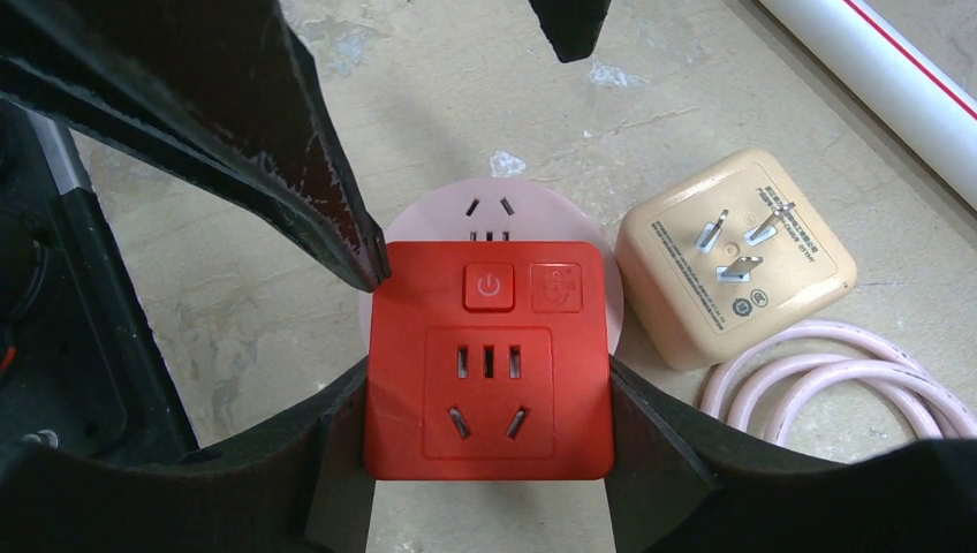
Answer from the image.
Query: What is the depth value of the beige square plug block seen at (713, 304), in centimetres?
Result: Around 15.1 cm.
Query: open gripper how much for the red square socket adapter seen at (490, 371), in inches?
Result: Around 2.3 in.
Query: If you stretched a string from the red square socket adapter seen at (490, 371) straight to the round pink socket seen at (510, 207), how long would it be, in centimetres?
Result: Around 9.0 cm.
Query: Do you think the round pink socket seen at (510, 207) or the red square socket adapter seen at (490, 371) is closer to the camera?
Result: The red square socket adapter.
